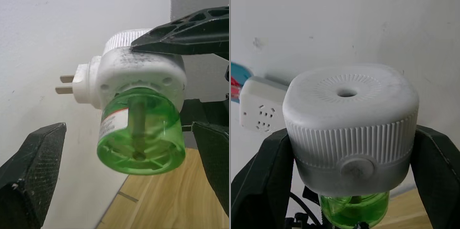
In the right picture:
open gripper how much for the mosquito repellent heater @ (x=351, y=126)? I need it in cm. Use a full sentence. From the image, the width of the mosquito repellent heater @ (x=351, y=126) is estimated at 4.9 cm.
how long the mosquito repellent heater @ (x=351, y=126) in real life
I need it in cm. Use a full sentence. End to end, the mosquito repellent heater @ (x=351, y=126) spans about 8.1 cm.
Say the depth of the mosquito repellent heater @ (x=351, y=126). I need it in cm. Use a full sentence. In this image, the depth of the mosquito repellent heater @ (x=351, y=126) is roughly 6.9 cm.
